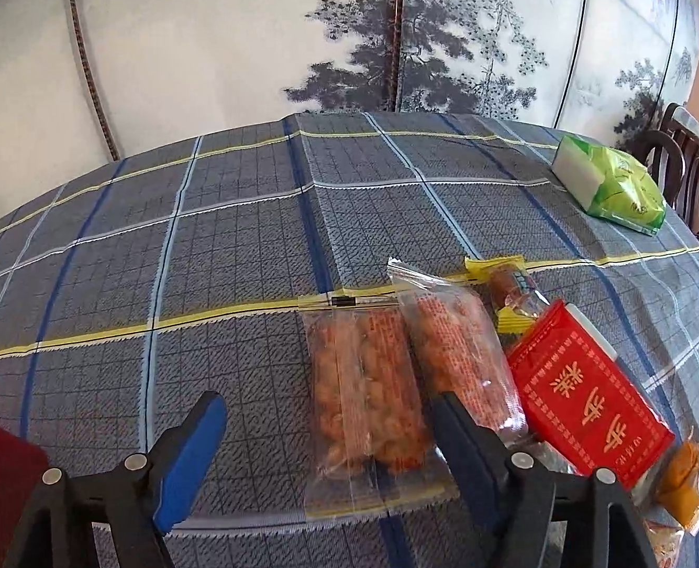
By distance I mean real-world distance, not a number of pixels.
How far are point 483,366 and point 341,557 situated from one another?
0.332ft

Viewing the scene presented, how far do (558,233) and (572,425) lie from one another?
0.588 feet

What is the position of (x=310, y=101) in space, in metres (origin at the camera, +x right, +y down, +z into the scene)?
(-0.061, -0.306, 0.475)

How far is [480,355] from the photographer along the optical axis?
133 mm

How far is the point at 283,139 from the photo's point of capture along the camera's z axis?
31.7 centimetres

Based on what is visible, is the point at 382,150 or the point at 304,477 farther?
the point at 382,150

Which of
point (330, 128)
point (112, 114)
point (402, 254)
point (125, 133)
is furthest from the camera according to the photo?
point (125, 133)

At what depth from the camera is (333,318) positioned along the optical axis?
15.5cm

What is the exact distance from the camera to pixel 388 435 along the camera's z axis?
11.5 centimetres

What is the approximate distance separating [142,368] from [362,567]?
5.79 inches

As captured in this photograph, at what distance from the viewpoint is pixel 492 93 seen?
0.536 m

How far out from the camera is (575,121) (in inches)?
25.20

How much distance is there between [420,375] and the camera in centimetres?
13.3

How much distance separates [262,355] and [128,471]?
101 millimetres

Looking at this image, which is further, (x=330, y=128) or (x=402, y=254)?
(x=330, y=128)

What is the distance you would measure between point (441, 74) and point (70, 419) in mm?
668

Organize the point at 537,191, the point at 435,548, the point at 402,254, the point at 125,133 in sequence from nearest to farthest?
the point at 435,548 < the point at 402,254 < the point at 537,191 < the point at 125,133

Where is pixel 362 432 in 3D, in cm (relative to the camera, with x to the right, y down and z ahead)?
(0.6, 5.7, 11.5)

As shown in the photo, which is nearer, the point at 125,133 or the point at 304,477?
the point at 304,477

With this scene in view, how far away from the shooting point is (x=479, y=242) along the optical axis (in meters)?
0.216

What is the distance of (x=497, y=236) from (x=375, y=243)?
9.5 cm

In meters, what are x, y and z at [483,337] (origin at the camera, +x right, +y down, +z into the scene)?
(0.063, 0.024, 0.141)

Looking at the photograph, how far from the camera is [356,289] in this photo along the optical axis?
7.17 inches
